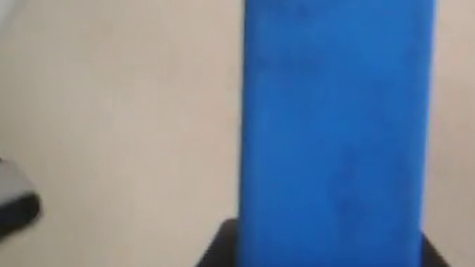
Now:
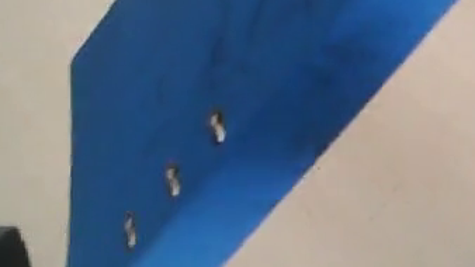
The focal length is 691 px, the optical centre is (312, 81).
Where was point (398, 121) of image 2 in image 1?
hidden
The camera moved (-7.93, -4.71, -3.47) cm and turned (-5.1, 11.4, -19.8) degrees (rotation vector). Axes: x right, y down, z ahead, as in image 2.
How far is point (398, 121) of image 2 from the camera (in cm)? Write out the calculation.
Match in image 1: hidden, so can't triangulate
Estimated depth ≈ 43.2 cm
